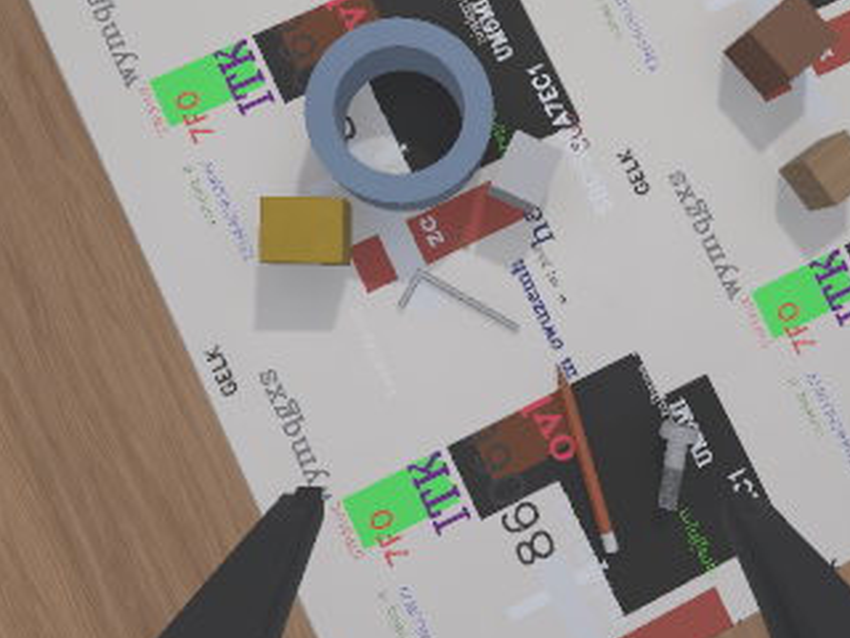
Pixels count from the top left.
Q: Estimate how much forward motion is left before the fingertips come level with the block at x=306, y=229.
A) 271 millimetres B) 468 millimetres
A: A
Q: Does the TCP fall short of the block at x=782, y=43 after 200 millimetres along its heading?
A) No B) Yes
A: B
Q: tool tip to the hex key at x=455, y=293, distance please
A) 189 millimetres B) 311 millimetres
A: B
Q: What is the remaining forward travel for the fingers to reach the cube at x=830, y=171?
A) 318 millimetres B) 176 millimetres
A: A
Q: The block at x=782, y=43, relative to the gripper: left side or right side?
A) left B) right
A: B
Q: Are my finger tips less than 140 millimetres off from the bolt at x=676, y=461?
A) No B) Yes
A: A
